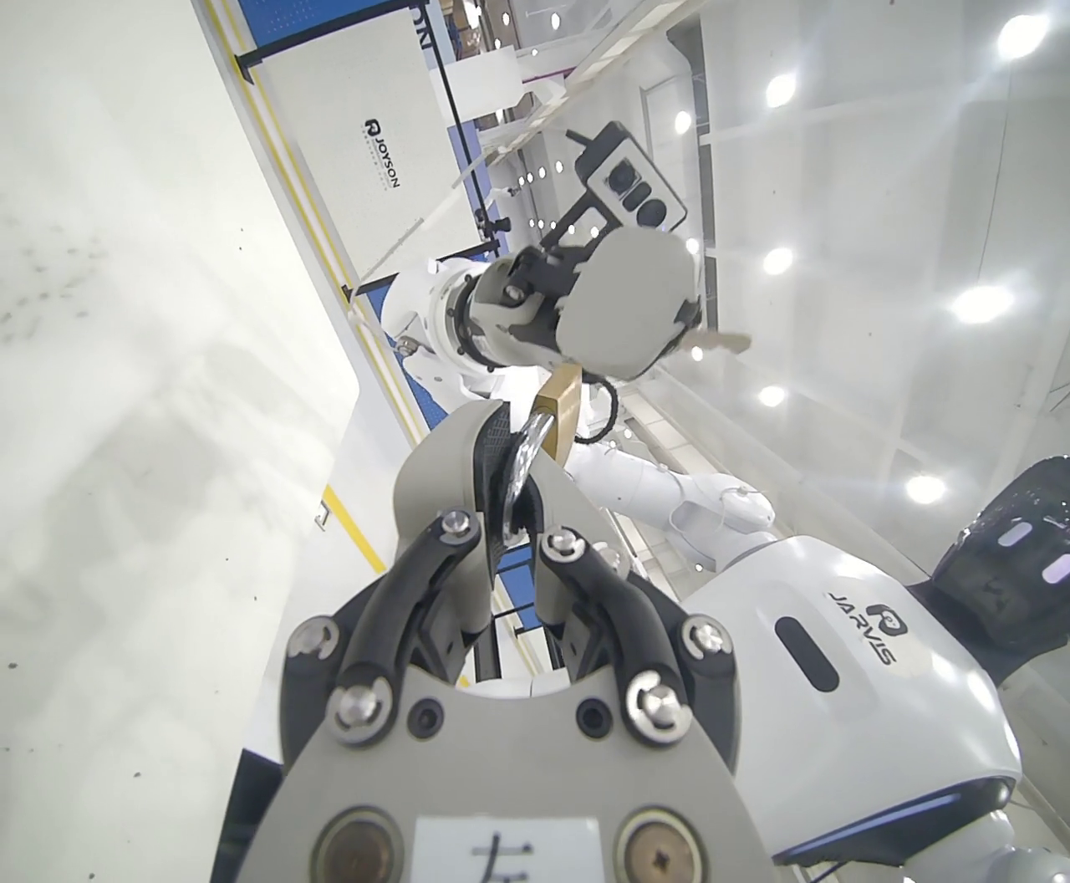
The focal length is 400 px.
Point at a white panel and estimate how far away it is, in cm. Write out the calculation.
Pixel: (368, 168)
Opposite edges: (310, 171), (444, 124)
Apparent size = sqrt((444 - 310)**2 + (171 - 124)**2) = 142 px
Actual size ~ 94.4 cm
Depth = focal length * actual size / apparent size = 400 * 94.4 / 142 = 265.9 cm
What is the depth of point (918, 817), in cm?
28.6
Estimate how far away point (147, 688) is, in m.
0.202
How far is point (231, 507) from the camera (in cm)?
31.3
